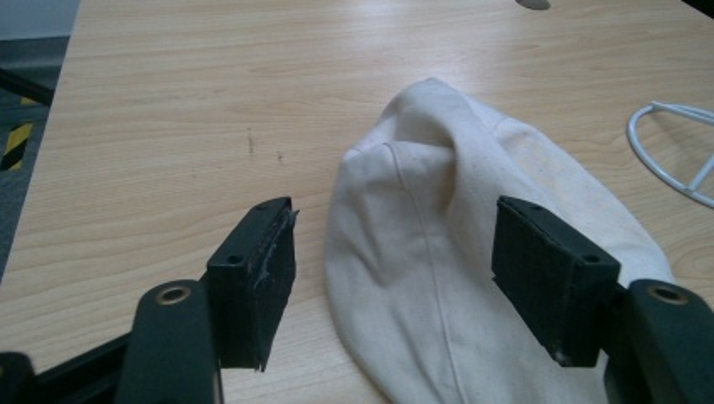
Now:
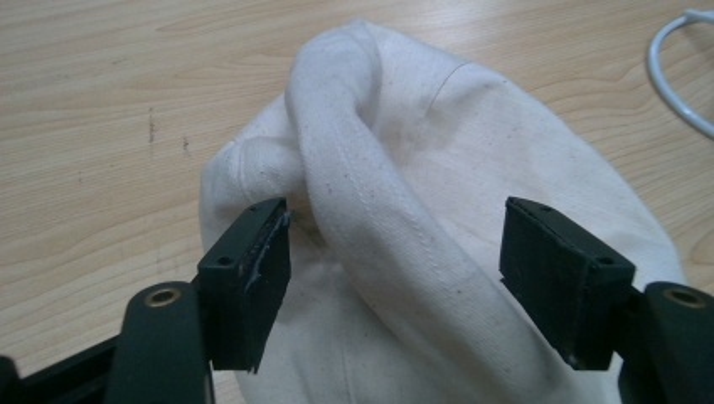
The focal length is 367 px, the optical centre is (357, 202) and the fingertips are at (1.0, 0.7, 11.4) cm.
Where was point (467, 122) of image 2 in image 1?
[510, 157]
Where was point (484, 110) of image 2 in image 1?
[522, 150]
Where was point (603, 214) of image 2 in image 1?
[610, 229]
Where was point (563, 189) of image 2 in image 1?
[580, 210]
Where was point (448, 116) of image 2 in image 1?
[497, 153]
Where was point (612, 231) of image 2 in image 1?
[617, 242]
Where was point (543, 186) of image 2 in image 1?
[566, 207]
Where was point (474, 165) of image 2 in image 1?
[515, 189]
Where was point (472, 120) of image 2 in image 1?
[513, 157]
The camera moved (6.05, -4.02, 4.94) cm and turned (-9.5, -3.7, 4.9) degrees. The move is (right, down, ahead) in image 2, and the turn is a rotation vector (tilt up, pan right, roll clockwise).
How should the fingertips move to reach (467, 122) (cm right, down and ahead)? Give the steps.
Match in image 1: (510, 157)
Lens distortion: small
With the camera's turn undone = (510, 157) rotated by (9.5, 3.7, -4.9) degrees = (538, 76)
Disparity in x = 538 − 467 = 71 px
Pixels from centre = 538 − 357 = 181 px
Depth = (focal length × move right − pixels from centre × move ahead) ÷ disparity = (367 × 6.05 − 181 × 4.94) ÷ 71 = (2220.35 − 894.14) ÷ 71 = 1326.21 ÷ 71 = 18.7 cm
Right of the camera = (x − centre x) × depth ÷ focal length = (467 − 357) × 18.7 ÷ 367 = 5.6 cm
Down from the camera = (y − centre y) × depth ÷ focal length = (122 − 202) × 18.7 ÷ 367 = -4.1 cm
From the fingertips = (right, down, depth) − fingertips = (5.6, -4.1, 18.7) − (1.0, 0.7, 11.4) = (4.6, -4.8, 7.3) cm
Between the fingers? no
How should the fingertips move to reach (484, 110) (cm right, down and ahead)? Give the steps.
Match in image 1: (522, 150)
Lens distortion: small
With the camera's turn undone = (522, 150) rotated by (9.5, 3.7, -4.9) degrees = (551, 67)
Disparity in x = 551 − 484 = 67 px
Pixels from centre = 551 − 357 = 194 px
Depth = (focal length × move right − pixels from centre × move ahead) ÷ disparity = (367 × 6.05 − 194 × 4.94) ÷ 67 = (2220.35 − 958.36) ÷ 67 = 1261.99 ÷ 67 = 18.8 cm
Right of the camera = (x − centre x) × depth ÷ focal length = (484 − 357) × 18.8 ÷ 367 = 6.5 cm
Down from the camera = (y − centre y) × depth ÷ focal length = (110 − 202) × 18.8 ÷ 367 = -4.7 cm
From the fingertips = (right, down, depth) − fingertips = (6.5, -4.7, 18.8) − (1.0, 0.7, 11.4) = (5.5, -5.4, 7.4) cm
Between the fingers? no
